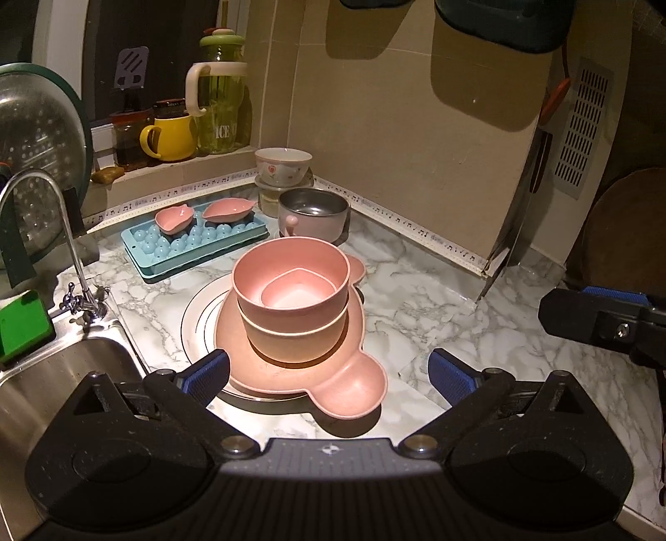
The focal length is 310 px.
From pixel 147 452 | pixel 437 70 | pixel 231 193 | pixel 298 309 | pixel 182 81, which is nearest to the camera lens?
pixel 147 452

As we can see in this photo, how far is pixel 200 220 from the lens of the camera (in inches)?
20.68

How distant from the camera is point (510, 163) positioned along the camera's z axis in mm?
374

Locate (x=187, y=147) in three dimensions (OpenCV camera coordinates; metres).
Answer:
(-0.262, -0.239, 0.502)

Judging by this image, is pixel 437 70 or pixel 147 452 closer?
pixel 147 452

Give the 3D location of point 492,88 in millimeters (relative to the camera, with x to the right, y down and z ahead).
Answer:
(233, -269, 342)

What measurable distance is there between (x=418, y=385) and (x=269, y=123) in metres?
0.571

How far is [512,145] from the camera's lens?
1.181 ft

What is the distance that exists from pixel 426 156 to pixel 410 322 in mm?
264

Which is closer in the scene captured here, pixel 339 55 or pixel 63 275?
pixel 63 275

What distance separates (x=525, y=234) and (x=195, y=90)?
72.2cm

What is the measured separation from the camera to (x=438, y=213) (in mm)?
490

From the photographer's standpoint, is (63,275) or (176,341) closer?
(176,341)

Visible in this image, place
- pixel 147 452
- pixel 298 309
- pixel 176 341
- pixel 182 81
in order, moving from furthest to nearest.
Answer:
pixel 182 81
pixel 176 341
pixel 298 309
pixel 147 452

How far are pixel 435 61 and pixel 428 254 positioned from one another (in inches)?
12.77

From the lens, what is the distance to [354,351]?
12.01 inches

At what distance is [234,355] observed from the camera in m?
0.310

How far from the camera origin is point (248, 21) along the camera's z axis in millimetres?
482

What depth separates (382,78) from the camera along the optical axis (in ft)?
1.479

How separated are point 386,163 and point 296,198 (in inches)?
7.03

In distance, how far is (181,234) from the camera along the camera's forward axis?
1.583 ft

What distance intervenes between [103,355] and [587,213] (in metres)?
0.888

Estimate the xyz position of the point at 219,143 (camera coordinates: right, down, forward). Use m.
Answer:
(-0.215, -0.260, 0.545)
